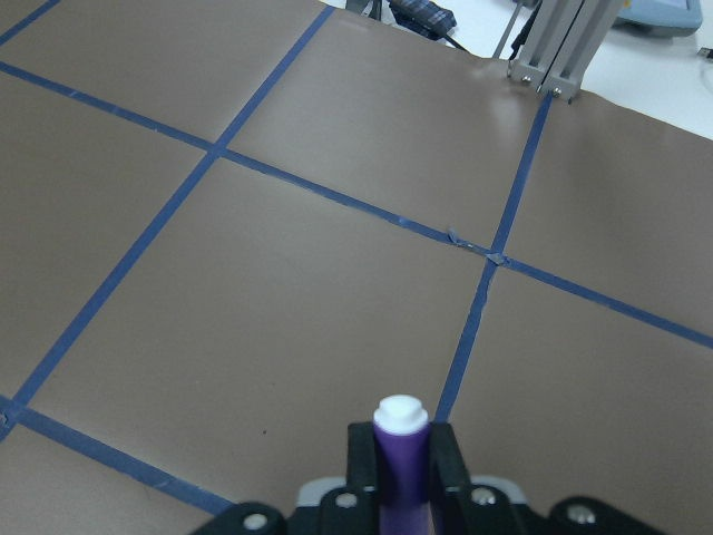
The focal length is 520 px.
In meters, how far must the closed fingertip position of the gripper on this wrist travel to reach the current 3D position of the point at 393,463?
0.021

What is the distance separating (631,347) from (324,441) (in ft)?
0.734

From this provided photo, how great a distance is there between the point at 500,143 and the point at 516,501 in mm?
383

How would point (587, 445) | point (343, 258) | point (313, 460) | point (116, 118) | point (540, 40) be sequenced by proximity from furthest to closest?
point (540, 40) → point (116, 118) → point (343, 258) → point (587, 445) → point (313, 460)

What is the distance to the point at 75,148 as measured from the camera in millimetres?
401

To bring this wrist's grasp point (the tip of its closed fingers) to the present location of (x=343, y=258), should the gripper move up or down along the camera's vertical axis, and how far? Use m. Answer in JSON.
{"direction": "up", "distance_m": 0.065}

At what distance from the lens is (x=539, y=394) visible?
339 millimetres

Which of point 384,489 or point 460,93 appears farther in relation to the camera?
point 460,93

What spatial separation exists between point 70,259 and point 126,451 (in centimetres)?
14.1

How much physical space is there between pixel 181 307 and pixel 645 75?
53.2 cm

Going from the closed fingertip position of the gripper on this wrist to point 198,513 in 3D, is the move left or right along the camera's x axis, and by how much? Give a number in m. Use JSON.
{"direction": "left", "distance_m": 0.101}

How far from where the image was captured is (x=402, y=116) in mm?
455

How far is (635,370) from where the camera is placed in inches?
13.94

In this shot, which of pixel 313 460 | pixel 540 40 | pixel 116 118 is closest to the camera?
pixel 313 460

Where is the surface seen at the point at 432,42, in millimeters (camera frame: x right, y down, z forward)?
(71, -222, 511)

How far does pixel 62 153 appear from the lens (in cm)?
39.7

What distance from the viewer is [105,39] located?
0.467 metres

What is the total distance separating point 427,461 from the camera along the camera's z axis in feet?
0.467

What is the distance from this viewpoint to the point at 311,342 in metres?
0.340

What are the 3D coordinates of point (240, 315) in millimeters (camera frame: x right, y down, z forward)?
(-81, 33, 344)

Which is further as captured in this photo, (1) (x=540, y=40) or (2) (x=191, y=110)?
(1) (x=540, y=40)

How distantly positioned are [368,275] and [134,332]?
16.0 centimetres

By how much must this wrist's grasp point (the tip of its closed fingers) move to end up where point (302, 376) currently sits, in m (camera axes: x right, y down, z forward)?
(-0.049, 0.011, 0.168)

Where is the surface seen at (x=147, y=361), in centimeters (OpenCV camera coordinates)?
(-13.4, 6.0, 32.3)

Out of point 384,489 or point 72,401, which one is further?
point 72,401

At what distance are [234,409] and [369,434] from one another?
0.188m

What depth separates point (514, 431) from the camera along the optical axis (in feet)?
1.064
